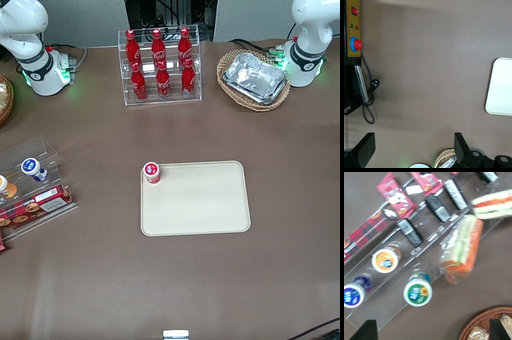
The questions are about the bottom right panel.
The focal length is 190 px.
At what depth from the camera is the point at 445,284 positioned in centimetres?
62.3

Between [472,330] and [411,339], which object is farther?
[411,339]

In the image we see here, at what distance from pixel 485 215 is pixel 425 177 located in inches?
7.82

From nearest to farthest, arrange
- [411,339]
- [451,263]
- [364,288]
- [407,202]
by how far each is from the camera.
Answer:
1. [451,263]
2. [364,288]
3. [407,202]
4. [411,339]

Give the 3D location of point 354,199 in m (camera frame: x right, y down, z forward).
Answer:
(-0.214, -0.166, 0.583)

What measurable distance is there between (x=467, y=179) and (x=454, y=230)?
22.1 centimetres

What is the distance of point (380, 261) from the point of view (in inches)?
17.29

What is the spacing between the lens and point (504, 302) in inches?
24.88

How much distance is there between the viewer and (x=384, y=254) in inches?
17.14

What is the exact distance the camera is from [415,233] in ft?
1.495

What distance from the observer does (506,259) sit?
607 millimetres

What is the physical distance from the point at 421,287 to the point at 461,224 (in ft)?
0.543

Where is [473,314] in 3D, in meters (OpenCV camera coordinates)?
(0.155, 0.199, 0.641)

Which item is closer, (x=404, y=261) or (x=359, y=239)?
(x=359, y=239)

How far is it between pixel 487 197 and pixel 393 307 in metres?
0.441

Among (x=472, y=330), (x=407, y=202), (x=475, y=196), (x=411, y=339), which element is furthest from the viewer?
(x=411, y=339)

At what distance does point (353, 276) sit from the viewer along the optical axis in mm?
611

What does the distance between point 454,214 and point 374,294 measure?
1.170 ft

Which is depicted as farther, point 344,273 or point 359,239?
point 344,273

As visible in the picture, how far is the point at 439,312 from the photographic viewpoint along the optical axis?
0.640 metres

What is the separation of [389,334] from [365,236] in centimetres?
35.4

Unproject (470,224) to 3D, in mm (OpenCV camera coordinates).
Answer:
(94, -70, 416)

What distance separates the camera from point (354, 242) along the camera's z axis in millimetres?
491
